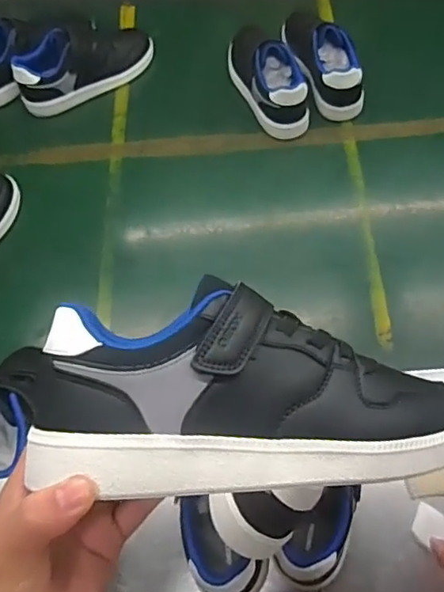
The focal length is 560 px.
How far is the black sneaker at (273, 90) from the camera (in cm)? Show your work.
Edges: (238, 30), (305, 133)
Real size across the view ~ 18.4 cm
Size in the image = sqrt((305 - 238)**2 + (133 - 30)**2) = 123 px
Depth = focal length * real size / size in the image = 560 * 18.4 / 123 = 83.8 cm
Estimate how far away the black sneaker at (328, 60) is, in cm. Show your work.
Edges: (298, 12), (353, 119)
Real size across the view ~ 18.7 cm
Size in the image = sqrt((353 - 298)**2 + (119 - 12)**2) = 120 px
Depth = focal length * real size / size in the image = 560 * 18.7 / 120 = 87.3 cm
